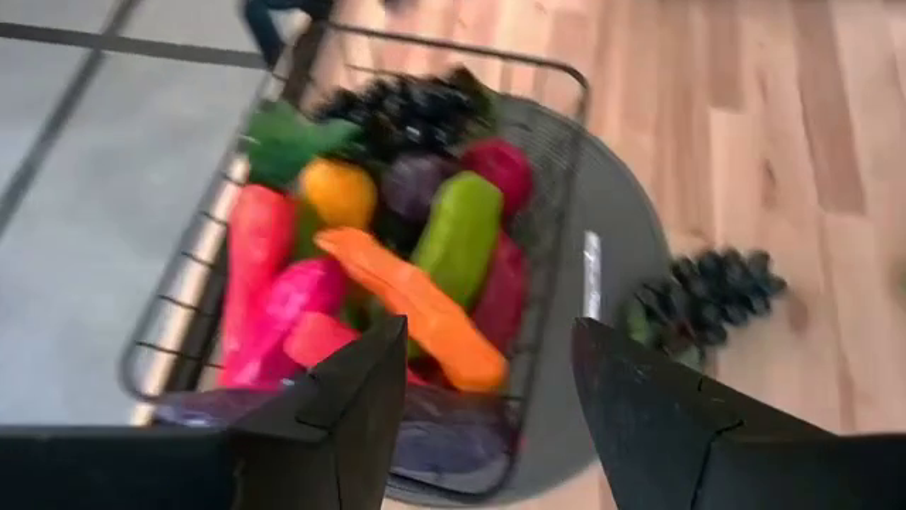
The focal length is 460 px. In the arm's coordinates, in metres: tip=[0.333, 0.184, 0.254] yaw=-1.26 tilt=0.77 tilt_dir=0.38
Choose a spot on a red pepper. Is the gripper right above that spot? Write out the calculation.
Red pepper: at (262, 221)
Spot straight below the gripper: (494, 403)
Offset right in the picture ≈ -0.142 m
Offset up in the picture ≈ 0.111 m
Picture right, in the arm's axes = (cos(yaw), sin(yaw)) = (cos(-1.26), sin(-1.26)) = (0.306, -0.952)
Picture up, in the arm's axes = (-sin(yaw), cos(yaw)) = (0.952, 0.306)
Move = offset right × picture right + offset up × picture up = -0.142 × (0.306, -0.952) + 0.111 × (0.952, 0.306) = (0.062, 0.169) m
Goal = tip + move = (0.333, 0.184) + (0.062, 0.169) = (0.395, 0.353) m
Length of the move = √(0.062² + 0.169²) = 0.180 m
Lined up (within 0.02 m)? 0.180 ≥ 0.02, so no
